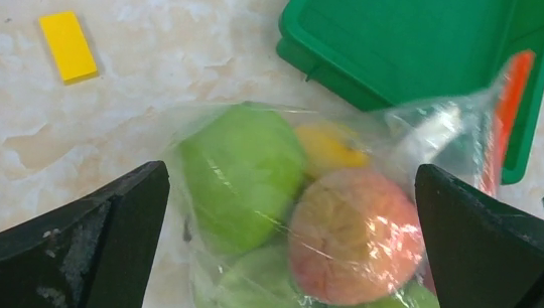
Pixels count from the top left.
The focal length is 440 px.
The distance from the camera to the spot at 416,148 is 26.5 cm.
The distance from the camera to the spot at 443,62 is 43.7 cm.
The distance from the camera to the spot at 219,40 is 36.2 cm.
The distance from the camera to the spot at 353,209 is 23.2 cm.
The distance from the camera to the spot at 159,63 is 34.2 cm.
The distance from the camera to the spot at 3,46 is 30.7 cm.
